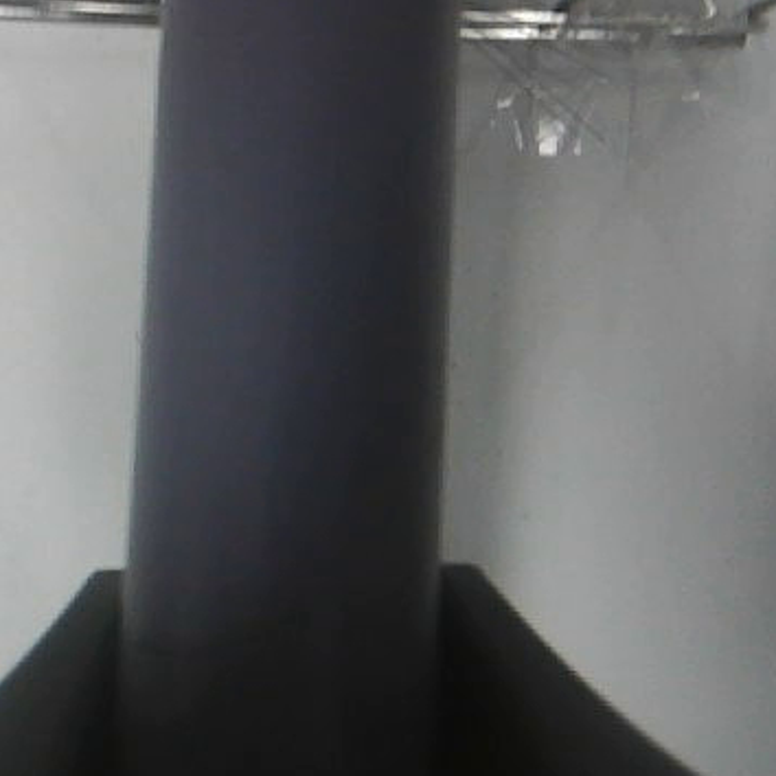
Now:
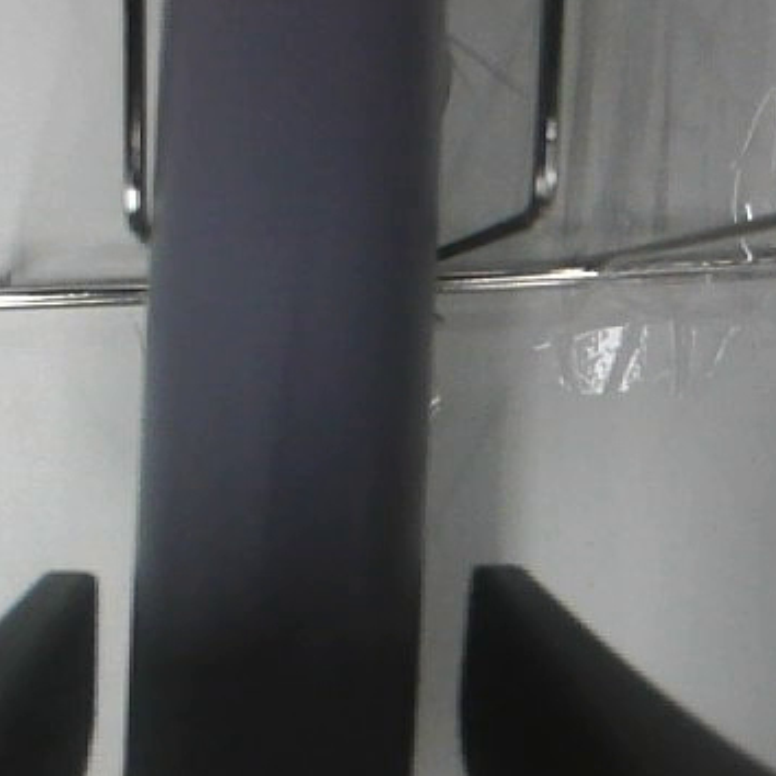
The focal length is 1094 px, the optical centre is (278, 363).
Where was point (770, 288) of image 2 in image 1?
[722, 51]
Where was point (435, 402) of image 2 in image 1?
hidden
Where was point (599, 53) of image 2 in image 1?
out of view
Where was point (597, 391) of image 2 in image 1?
[552, 143]
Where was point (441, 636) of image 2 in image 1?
hidden
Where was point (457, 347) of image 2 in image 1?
hidden
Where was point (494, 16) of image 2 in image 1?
out of view
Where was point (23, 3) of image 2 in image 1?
out of view
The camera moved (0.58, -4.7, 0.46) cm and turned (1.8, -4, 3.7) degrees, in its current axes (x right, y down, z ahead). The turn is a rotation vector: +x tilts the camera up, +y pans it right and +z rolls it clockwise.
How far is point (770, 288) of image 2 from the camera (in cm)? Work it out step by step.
Same point in image 1: (722, 51)
Lens distortion: small
Corrected for the turn = (722, 51) rotated by (-1.8, 4, -3.7) degrees = (788, 48)
Disparity in y = 48 - 288 = -240 px
Pixels from centre = 48 - 363 = -315 px
Depth = (focal length · move down - pixels from centre · move ahead) / disparity = (1094 · (-4.7) - (-315) · 0.46) / (-240) = (-5141.8 - (-144.9)) / (-240) = -4996.9 / (-240) = 20.8 cm
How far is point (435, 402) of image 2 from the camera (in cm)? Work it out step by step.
Same point in image 1: hidden, so can't triangulate
Depth by eye ≈ 21.5 cm
